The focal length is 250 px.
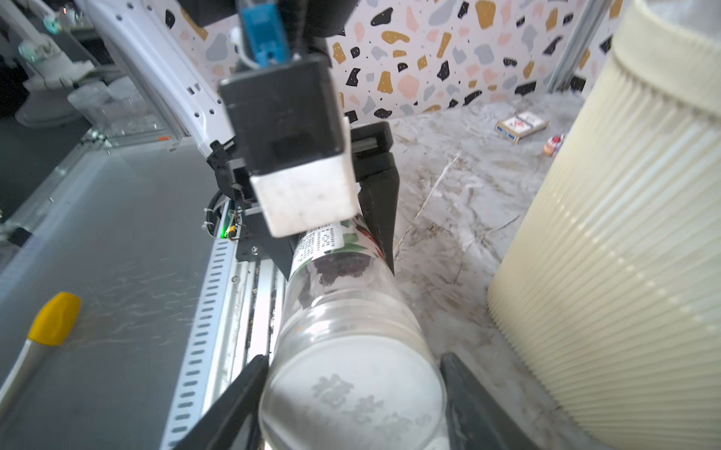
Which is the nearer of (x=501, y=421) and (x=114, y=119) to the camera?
(x=501, y=421)

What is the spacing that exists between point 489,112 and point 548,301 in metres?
0.519

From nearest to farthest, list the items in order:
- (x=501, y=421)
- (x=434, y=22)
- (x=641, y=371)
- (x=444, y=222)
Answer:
(x=501, y=421) < (x=641, y=371) < (x=444, y=222) < (x=434, y=22)

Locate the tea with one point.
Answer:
[339,268]

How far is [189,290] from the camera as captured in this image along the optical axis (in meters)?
0.389

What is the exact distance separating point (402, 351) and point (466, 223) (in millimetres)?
385

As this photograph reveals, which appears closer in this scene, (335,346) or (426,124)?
(335,346)

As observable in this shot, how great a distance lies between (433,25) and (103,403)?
83.5 cm

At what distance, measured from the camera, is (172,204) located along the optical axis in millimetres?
508

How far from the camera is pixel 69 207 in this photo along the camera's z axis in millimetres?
529

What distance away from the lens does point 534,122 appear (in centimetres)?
54.5

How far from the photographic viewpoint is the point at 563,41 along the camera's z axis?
62.2 cm

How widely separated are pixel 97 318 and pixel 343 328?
1.604 ft

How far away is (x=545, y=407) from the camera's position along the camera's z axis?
0.272 meters

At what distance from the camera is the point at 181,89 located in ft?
0.997

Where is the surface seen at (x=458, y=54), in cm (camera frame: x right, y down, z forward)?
(25.4, -38.7, 62.0)

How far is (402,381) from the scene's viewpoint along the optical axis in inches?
3.21

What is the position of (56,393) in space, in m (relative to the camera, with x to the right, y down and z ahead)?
(-0.377, 0.201, 0.318)
